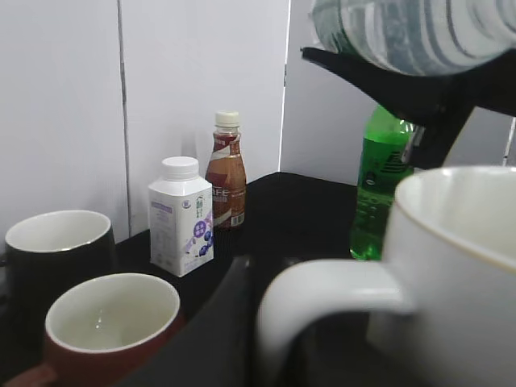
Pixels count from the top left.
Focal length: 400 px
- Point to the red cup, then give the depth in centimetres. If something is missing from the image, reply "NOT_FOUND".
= column 113, row 322, 29.3 centimeters
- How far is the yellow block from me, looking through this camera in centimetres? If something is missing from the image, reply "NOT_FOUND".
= NOT_FOUND
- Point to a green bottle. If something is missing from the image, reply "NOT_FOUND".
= column 379, row 185
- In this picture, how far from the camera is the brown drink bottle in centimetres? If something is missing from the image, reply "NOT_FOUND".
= 56.7
